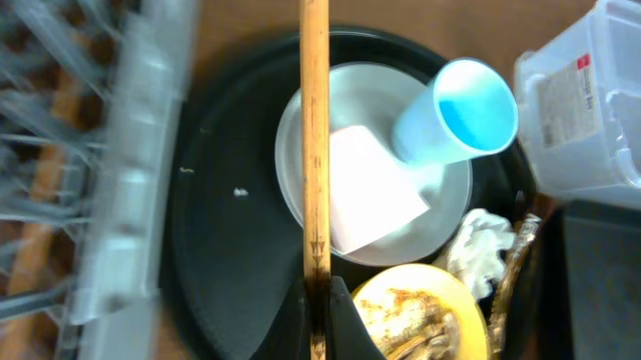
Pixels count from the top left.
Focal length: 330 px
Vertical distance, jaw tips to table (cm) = 18.0
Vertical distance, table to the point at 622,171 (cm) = 9.6
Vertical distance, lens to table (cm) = 27.7
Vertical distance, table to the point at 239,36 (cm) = 0.0
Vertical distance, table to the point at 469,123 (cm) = 6.2
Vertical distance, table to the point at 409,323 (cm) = 2.0
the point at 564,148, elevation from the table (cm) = 5.5
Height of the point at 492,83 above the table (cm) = 8.9
